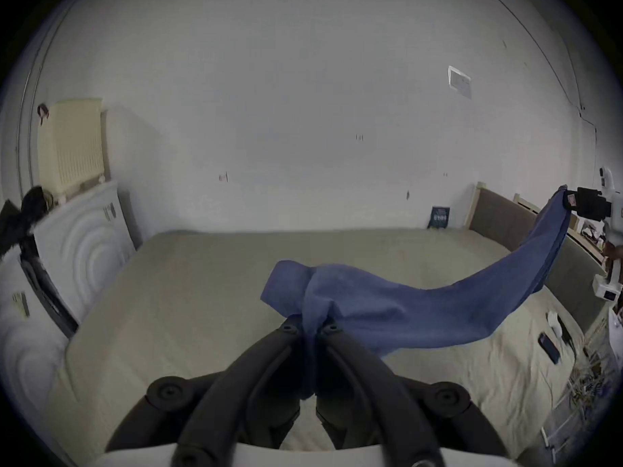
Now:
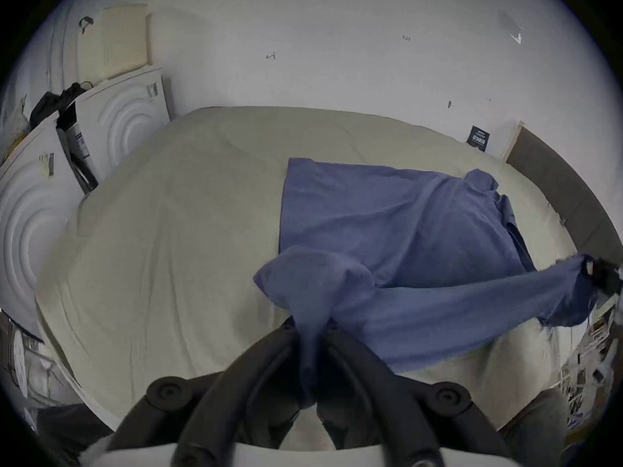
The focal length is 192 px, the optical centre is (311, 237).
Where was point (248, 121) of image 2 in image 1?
[208, 273]
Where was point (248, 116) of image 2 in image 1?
[208, 260]
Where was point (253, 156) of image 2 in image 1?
[221, 351]
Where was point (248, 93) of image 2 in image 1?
[206, 218]
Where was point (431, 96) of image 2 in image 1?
[388, 193]
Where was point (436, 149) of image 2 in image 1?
[400, 268]
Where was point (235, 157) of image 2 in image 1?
[204, 352]
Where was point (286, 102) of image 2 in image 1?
[244, 227]
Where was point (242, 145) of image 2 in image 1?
[208, 329]
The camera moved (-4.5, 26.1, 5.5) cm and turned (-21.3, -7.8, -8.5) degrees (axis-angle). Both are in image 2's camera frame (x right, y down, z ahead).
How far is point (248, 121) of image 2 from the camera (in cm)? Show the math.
Same point in image 1: (208, 273)
Lens distortion: too large to triangulate
Depth by eye: about 58.8 cm
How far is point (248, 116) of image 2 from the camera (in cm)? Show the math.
Same point in image 1: (208, 260)
Lens distortion: too large to triangulate
Depth by eye: about 64.4 cm
